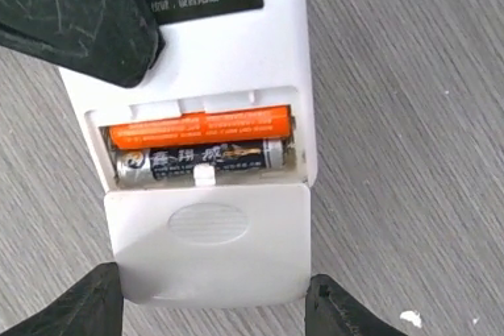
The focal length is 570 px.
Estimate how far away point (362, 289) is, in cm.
25.0
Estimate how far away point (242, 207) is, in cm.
13.3
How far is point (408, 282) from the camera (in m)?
0.248
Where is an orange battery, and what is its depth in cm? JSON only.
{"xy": [262, 123], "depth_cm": 12.4}
